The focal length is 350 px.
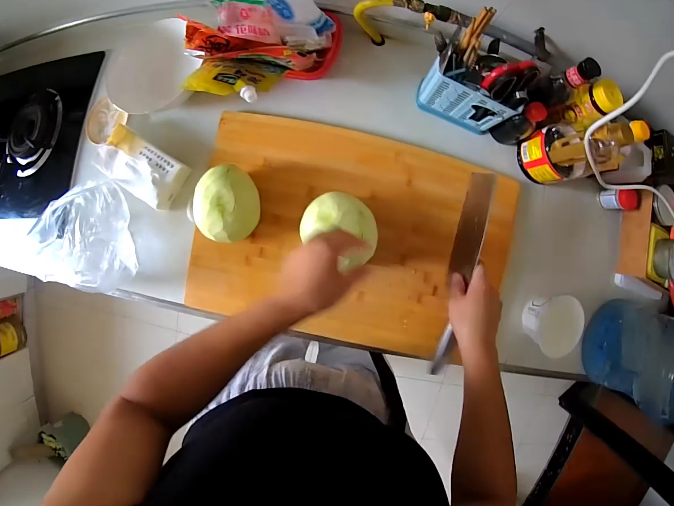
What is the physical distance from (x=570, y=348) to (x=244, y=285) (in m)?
0.617

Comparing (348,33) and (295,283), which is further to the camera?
(348,33)

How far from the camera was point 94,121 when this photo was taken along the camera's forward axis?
54.5 centimetres

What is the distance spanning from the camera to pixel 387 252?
0.572m

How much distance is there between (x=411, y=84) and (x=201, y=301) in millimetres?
559

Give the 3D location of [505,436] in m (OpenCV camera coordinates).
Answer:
(0.217, 0.221, 0.353)

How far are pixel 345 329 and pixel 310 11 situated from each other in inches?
21.19

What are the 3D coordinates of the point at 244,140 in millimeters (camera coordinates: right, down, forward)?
(-153, -194, 553)

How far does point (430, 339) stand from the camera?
59.6cm

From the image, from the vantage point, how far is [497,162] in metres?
0.618

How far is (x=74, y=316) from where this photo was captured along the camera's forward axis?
1357mm

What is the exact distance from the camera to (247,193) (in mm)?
505

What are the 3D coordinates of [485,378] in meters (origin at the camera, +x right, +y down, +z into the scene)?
(0.186, 0.150, 0.380)

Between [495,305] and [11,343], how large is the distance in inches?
72.83

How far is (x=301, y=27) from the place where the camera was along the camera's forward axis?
484 millimetres

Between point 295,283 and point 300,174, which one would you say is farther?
point 300,174

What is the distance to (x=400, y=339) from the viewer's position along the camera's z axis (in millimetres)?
592

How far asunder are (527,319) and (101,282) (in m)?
0.763

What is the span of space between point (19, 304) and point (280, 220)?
1659mm

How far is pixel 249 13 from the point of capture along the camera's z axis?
0.447 metres
